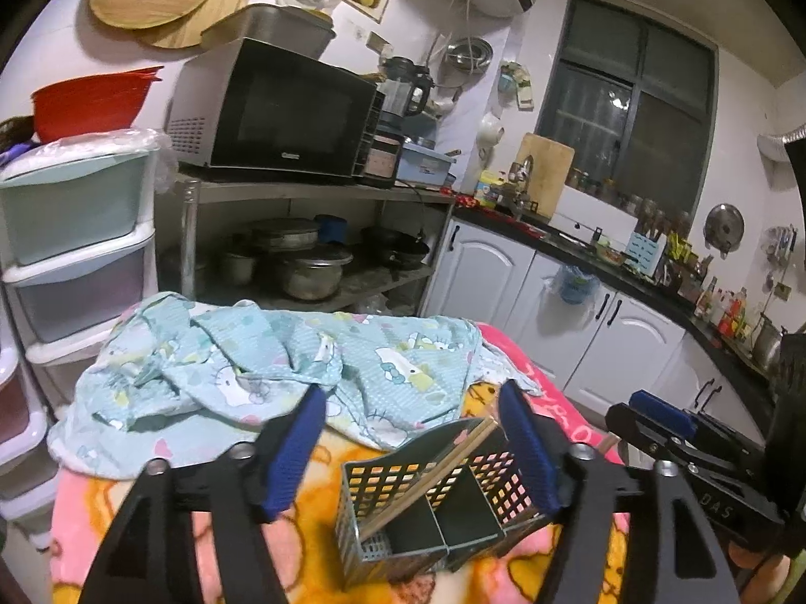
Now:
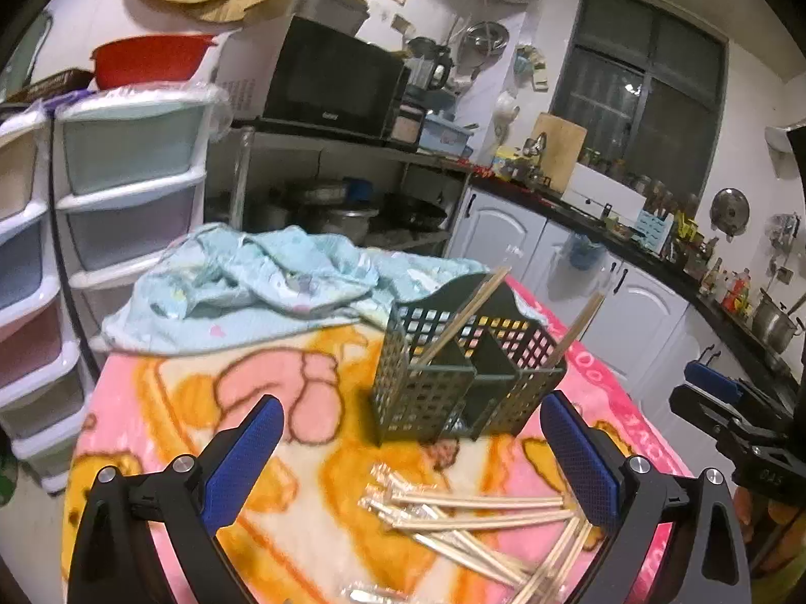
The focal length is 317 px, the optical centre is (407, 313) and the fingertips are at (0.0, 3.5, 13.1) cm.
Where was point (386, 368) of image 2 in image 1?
[345, 519]
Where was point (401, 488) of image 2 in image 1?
out of view
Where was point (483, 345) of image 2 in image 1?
[458, 489]
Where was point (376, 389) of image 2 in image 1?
[339, 529]
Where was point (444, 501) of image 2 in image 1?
out of view
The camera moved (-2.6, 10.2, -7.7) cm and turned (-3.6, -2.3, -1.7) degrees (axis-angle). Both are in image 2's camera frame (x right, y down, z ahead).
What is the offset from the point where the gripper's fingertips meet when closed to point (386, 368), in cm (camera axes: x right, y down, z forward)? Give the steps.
Match in image 1: (345, 519)
Lens distortion: too large to triangulate
Depth ≈ 28.8 cm
Right of the camera = (x - centre x) × depth / focal length = (386 - 407) × 28.8 / 317 = -1.9 cm
Down from the camera = (y - centre y) × depth / focal length = (368 - 313) × 28.8 / 317 = 5.0 cm
Offset = (right, down, depth) - fingertips = (-1.9, 5.0, 28.8) - (0.0, 3.5, 13.1) = (-1.9, 1.5, 15.7) cm
Between the fingers? no
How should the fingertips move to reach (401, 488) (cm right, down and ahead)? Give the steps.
Match in image 1: out of view, so can't triangulate
Depth ≈ 23.8 cm
Right of the camera ≈ -0.4 cm
Down from the camera ≈ 14.8 cm
Offset = (right, down, depth) - fingertips = (-0.4, 14.8, 23.8) - (0.0, 3.5, 13.1) = (-0.4, 11.3, 10.7) cm
Between the fingers? no
